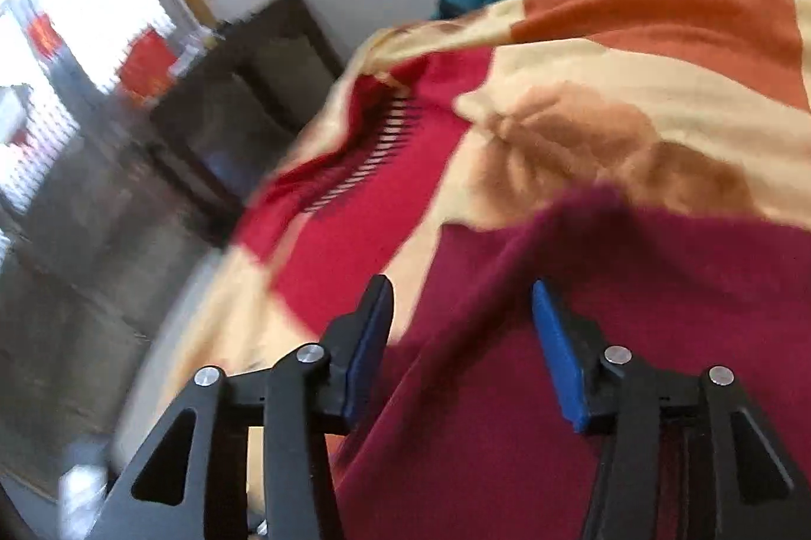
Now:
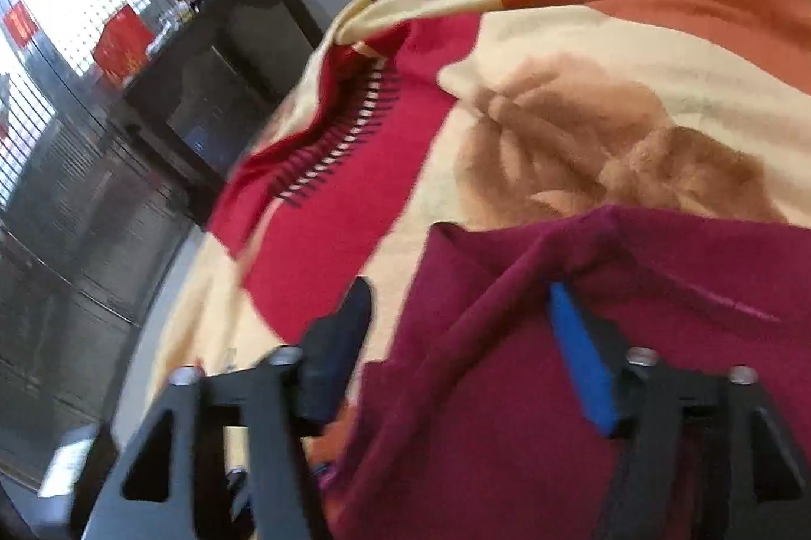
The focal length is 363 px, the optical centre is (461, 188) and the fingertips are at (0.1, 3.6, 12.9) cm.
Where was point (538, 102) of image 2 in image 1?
[542, 123]
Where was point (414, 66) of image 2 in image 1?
[433, 94]
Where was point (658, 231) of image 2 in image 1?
[639, 228]
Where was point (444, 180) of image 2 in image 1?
[459, 192]
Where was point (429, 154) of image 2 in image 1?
[446, 170]
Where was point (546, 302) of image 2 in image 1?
[530, 299]
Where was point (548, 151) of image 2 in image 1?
[550, 166]
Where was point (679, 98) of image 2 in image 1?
[667, 117]
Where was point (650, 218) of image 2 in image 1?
[630, 215]
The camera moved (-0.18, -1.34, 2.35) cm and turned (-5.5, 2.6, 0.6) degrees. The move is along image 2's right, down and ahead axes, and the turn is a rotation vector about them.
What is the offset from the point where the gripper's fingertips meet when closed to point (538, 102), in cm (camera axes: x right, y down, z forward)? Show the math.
In image 1: (542, 123)
Lens distortion: too large to triangulate
Estimated depth ~ 17.4 cm
Right of the camera ~ 3.8 cm
Down from the camera ~ -4.3 cm
From the fingertips = (right, down, depth) - fingertips = (3.8, -4.3, 17.4) - (0.1, 3.6, 12.9) = (3.7, -7.9, 4.5) cm
Is that point where the fingertips would close? no
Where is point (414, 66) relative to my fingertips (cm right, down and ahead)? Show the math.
In image 1: (433, 94)
Lens distortion: too large to triangulate
Estimated depth ~ 24.1 cm
Right of the camera ~ -3.3 cm
Down from the camera ~ -8.5 cm
From the fingertips = (right, down, depth) - fingertips = (-3.3, -8.5, 24.1) - (0.1, 3.6, 12.9) = (-3.4, -12.1, 11.2) cm
Is that point where the fingertips would close? no
